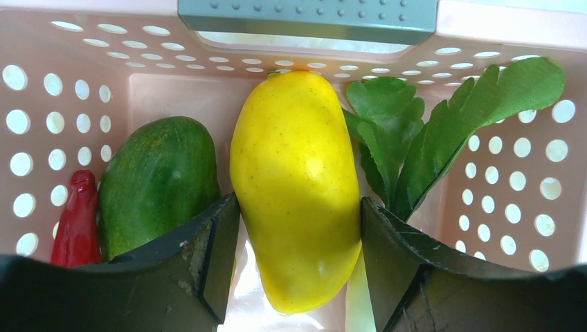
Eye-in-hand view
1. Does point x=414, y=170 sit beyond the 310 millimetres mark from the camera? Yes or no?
No
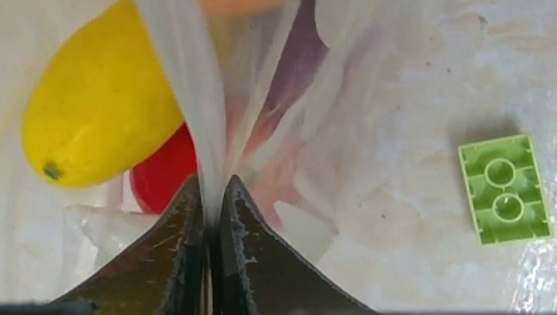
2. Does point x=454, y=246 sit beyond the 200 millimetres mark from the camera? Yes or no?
Yes
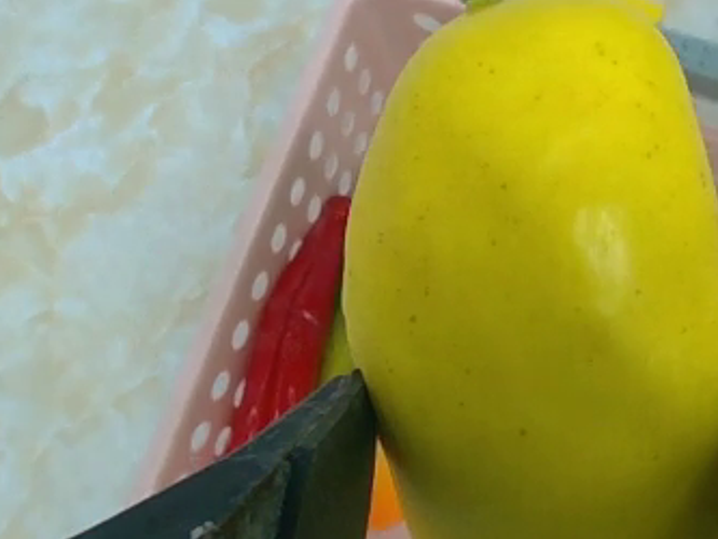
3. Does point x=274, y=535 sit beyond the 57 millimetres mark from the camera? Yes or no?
Yes
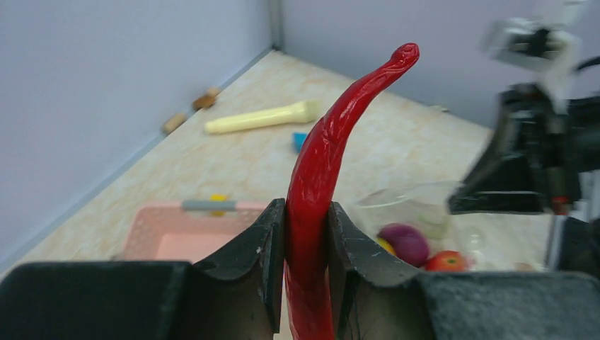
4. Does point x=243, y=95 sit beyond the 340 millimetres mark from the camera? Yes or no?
Yes
